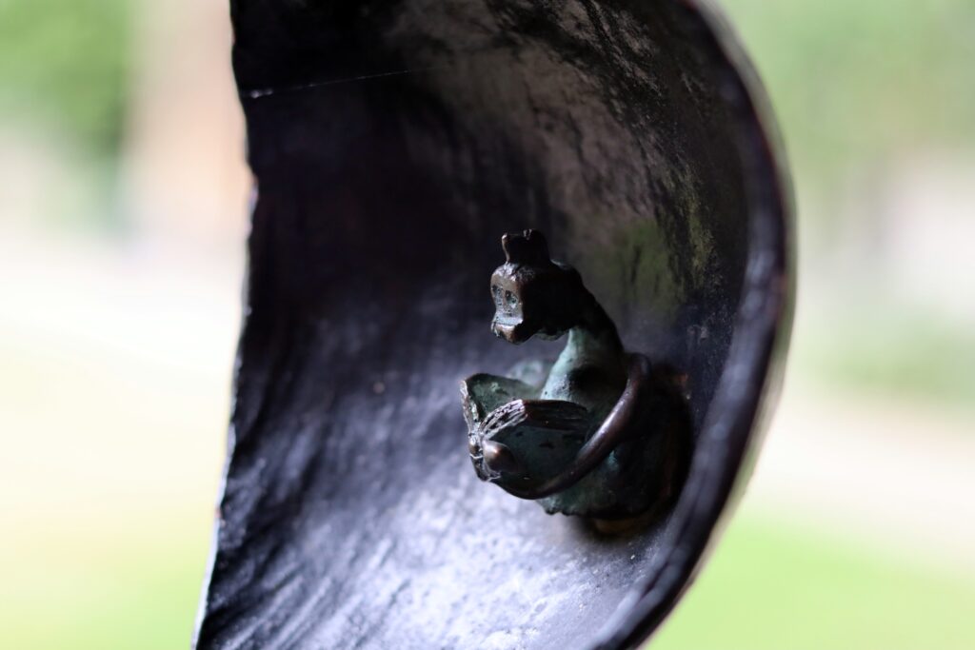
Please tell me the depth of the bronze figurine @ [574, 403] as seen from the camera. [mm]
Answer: Depth: 367 millimetres.
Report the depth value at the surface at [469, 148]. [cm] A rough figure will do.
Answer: I'd say 43 centimetres.
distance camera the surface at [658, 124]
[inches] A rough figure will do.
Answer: It's about 14 inches away.
